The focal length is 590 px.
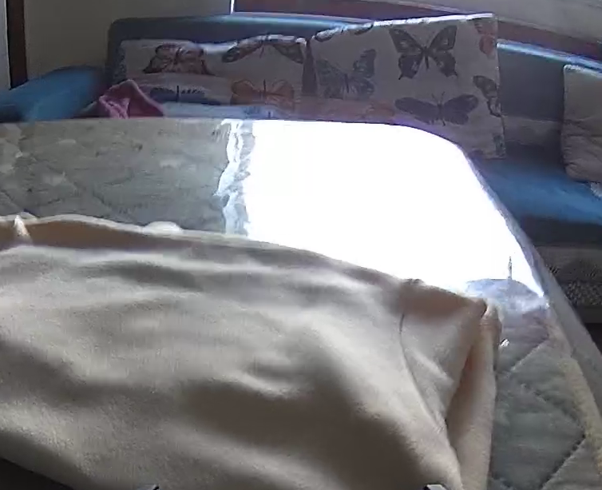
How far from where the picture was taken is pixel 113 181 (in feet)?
1.50

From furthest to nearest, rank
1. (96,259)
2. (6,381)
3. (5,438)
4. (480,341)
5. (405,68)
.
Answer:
(405,68)
(96,259)
(480,341)
(6,381)
(5,438)

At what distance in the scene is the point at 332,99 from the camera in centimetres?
184.5

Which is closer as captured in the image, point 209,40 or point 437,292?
point 437,292

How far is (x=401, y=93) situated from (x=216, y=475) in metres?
1.78

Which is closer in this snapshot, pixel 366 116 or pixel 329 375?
pixel 329 375

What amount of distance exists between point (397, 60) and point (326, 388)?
5.806ft

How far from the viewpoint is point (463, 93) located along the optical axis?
1.83m

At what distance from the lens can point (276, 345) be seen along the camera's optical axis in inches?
8.63

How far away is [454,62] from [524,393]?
69.01 inches

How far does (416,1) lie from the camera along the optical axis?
2.51 metres

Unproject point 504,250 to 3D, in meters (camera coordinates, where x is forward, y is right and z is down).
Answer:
(0.381, 0.136, 0.001)

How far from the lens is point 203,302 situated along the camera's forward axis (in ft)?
0.81

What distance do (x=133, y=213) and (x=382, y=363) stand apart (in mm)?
245

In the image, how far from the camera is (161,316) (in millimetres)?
238

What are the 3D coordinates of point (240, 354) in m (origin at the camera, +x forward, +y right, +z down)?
(0.215, -0.022, 0.040)

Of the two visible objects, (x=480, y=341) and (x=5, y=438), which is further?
(x=480, y=341)

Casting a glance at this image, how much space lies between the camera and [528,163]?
1.86 meters

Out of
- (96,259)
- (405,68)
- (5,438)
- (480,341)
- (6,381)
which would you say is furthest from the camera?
(405,68)

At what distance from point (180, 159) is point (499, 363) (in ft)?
1.14

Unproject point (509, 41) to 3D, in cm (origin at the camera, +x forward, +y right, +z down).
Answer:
(211.4, 79.6, -81.5)

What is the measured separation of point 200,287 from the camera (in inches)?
10.27

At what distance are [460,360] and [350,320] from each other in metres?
0.05
